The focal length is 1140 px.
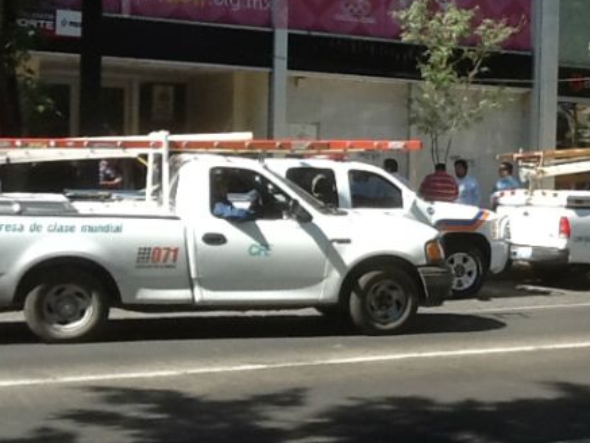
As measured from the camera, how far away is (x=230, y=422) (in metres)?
7.75

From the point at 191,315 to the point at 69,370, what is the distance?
11.7ft

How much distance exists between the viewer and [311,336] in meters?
11.6

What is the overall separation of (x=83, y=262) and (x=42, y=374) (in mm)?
1728

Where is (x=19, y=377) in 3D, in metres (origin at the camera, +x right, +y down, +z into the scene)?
(-2.19, 1.24, 9.40)

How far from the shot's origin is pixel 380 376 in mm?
9411

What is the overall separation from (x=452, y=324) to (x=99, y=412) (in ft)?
18.1

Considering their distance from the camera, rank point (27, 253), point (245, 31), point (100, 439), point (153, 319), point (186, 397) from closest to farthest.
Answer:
point (100, 439)
point (186, 397)
point (27, 253)
point (153, 319)
point (245, 31)

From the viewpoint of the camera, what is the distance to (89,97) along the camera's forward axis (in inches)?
751

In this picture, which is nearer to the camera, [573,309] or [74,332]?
[74,332]

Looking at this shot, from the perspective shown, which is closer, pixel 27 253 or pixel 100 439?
pixel 100 439

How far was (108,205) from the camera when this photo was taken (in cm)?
1189

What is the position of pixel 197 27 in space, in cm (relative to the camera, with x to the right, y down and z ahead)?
(-183, -364, 2160)

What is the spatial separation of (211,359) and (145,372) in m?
0.79

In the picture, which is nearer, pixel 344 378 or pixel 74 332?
pixel 344 378

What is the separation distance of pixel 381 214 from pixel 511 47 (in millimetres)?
13046

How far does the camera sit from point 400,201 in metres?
14.0

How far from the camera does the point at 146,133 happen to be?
2371 cm

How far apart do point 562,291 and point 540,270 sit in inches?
43.8

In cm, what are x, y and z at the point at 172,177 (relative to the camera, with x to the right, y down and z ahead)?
(-130, -47, 1226)

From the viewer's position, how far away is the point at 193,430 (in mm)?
7512

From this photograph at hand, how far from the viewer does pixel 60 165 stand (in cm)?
1775

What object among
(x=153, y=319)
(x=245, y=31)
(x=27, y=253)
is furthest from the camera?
(x=245, y=31)
